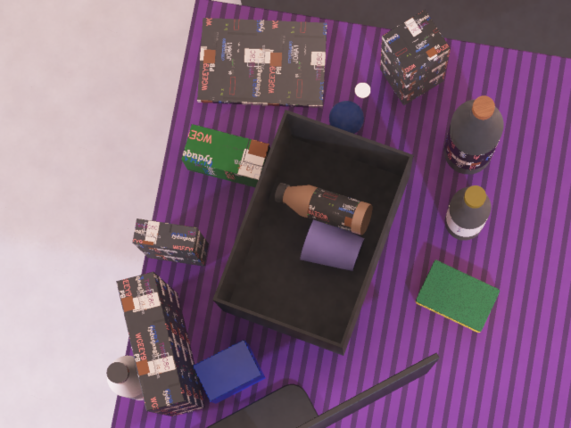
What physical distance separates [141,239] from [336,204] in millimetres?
296

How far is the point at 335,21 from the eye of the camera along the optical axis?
2382mm

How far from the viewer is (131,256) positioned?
3004 mm

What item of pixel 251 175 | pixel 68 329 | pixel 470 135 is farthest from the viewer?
pixel 68 329

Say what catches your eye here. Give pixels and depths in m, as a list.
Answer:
- bottle (473, 135): 2.121 m

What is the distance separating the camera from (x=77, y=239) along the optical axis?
3.015 m

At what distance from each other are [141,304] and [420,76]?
0.550 m

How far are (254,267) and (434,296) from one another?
282mm

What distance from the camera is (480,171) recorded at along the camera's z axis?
233.2 centimetres

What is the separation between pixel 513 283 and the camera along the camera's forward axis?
7.550 feet

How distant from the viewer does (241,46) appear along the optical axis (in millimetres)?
2369

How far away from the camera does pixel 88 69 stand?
10.075 feet

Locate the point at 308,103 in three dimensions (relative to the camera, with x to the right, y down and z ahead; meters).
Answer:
(0.036, -0.174, 2.349)

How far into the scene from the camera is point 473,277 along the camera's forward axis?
2280 mm

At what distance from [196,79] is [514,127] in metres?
0.509

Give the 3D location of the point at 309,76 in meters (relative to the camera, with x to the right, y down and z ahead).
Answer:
(0.037, -0.218, 2.356)

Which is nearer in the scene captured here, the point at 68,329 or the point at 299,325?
the point at 299,325

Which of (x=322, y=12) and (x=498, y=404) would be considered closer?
(x=498, y=404)
